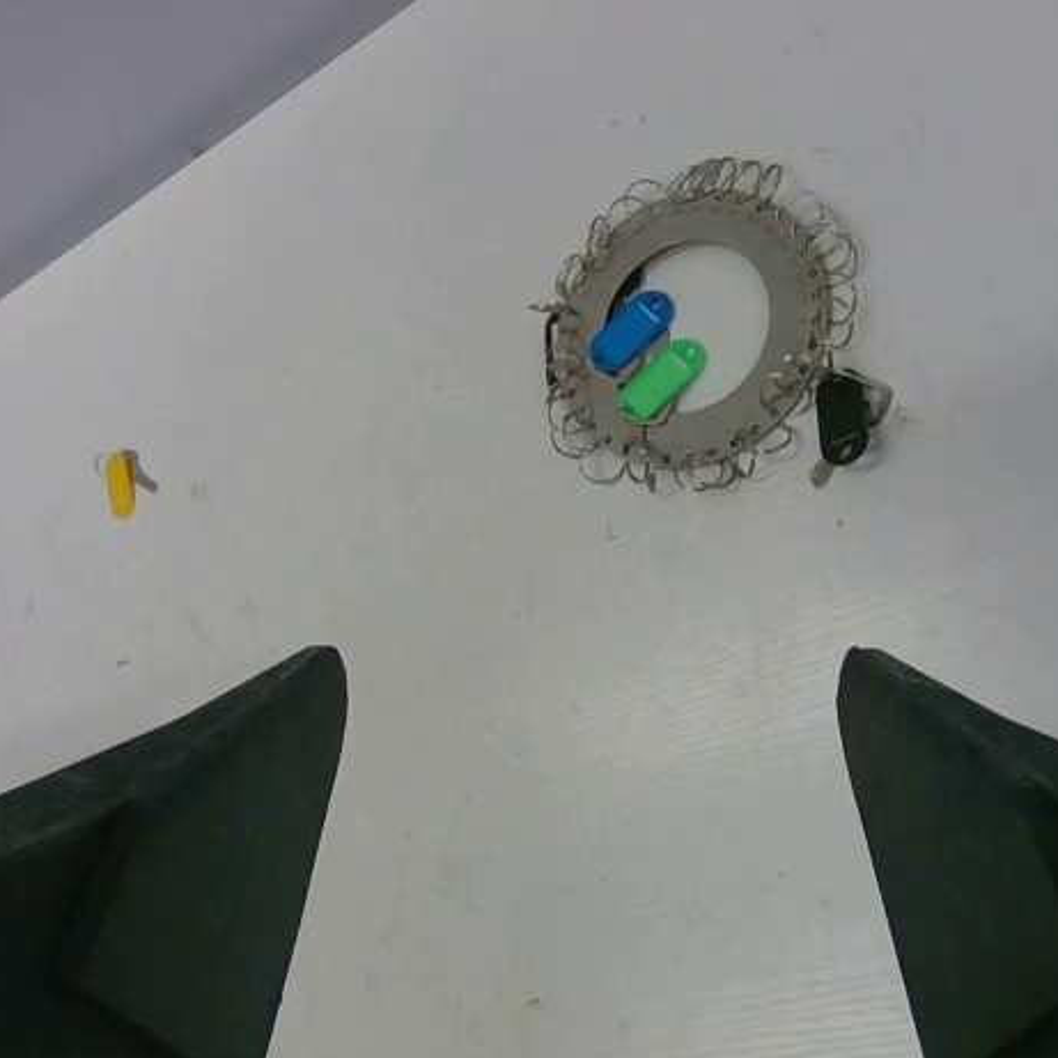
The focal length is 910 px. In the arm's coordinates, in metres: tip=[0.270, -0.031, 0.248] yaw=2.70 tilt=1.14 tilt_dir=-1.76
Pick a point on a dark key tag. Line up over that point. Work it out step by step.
Dark key tag: pixel (848, 418)
Where the gripper would land: (898, 707)
Error right in the image ~ -0.011 m
Error up in the image ~ 0.120 m
Image right, in the arm's axes = (cos(yaw), sin(yaw)) = (cos(2.70), sin(2.70)) = (-0.904, 0.427)
Image up, in the arm's axes = (-sin(yaw), cos(yaw)) = (-0.427, -0.904)
Move = error right * image right + error up * image up = -0.011 * (-0.904, 0.427) + 0.120 * (-0.427, -0.904) = (-0.041, -0.113) m
Goal = tip + move = (0.270, -0.031) + (-0.041, -0.113) = (0.229, -0.144) m
Length of the move = sqrt((-0.041)**2 + (-0.113)**2) = 0.120 m
Already lined up (within 0.02 m)? 0.120 >= 0.02, so no
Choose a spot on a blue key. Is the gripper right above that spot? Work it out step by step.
Blue key: pixel (629, 333)
Where the gripper would land: (898, 707)
Error right in the image ~ -0.116 m
Error up in the image ~ 0.182 m
Image right, in the arm's axes = (cos(yaw), sin(yaw)) = (cos(2.70), sin(2.70)) = (-0.904, 0.427)
Image up, in the arm's axes = (-sin(yaw), cos(yaw)) = (-0.427, -0.904)
Move = error right * image right + error up * image up = -0.116 * (-0.904, 0.427) + 0.182 * (-0.427, -0.904) = (0.027, -0.214) m
Goal = tip + move = (0.270, -0.031) + (0.027, -0.214) = (0.297, -0.245) m
Length of the move = sqrt(0.027**2 + (-0.214)**2) = 0.216 m
Lined up (within 0.02 m)? 0.216 >= 0.02, so no
